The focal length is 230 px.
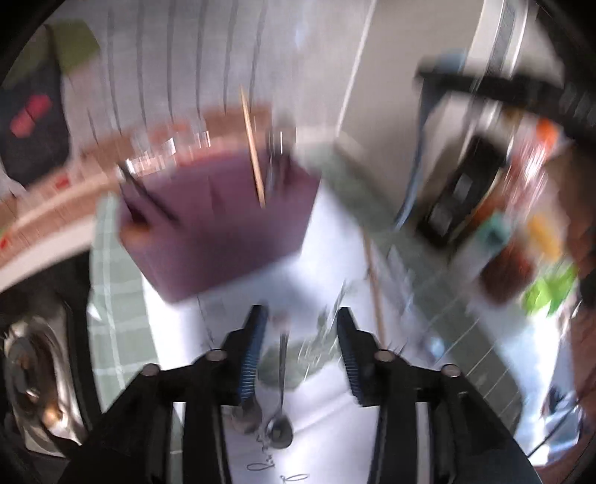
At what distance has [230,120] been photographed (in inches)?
11.81

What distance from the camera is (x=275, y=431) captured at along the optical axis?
6.31 inches

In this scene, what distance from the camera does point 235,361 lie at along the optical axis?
7.0cm

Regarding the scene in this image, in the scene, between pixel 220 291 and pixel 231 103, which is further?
pixel 231 103

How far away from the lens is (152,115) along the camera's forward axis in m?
0.23

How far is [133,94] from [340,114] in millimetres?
362

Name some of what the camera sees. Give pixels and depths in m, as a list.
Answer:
- purple holder (220, 231): 0.176 m

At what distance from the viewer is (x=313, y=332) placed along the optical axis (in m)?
0.23

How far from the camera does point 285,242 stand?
0.25 meters

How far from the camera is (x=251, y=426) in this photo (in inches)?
6.32

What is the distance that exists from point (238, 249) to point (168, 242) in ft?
0.23

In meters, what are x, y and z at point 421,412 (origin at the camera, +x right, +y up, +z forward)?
(0.138, -0.182, 0.184)

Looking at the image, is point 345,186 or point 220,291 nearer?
point 220,291

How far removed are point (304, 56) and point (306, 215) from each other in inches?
10.43

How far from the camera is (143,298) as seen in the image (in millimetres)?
212

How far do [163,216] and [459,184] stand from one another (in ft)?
1.22

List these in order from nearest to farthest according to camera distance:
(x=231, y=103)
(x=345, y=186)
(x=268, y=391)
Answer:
(x=268, y=391), (x=231, y=103), (x=345, y=186)

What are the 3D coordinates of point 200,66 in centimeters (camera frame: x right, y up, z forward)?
(-13.1, 24.5, 20.8)
